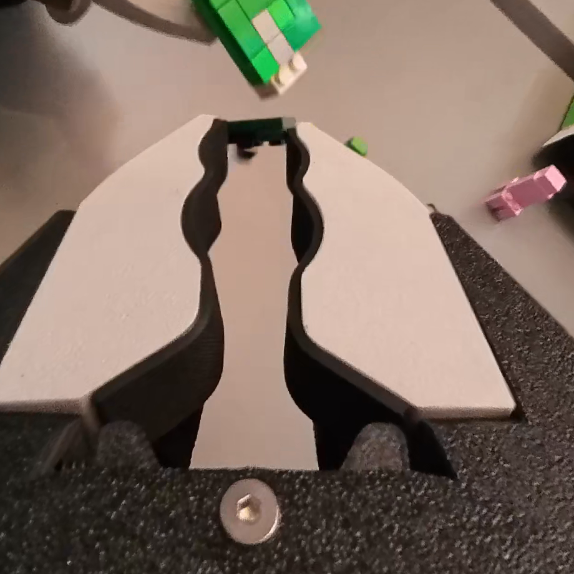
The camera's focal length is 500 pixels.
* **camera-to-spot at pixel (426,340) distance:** 8 cm
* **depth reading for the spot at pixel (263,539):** 6 cm
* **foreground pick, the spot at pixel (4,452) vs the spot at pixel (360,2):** The spot at pixel (4,452)
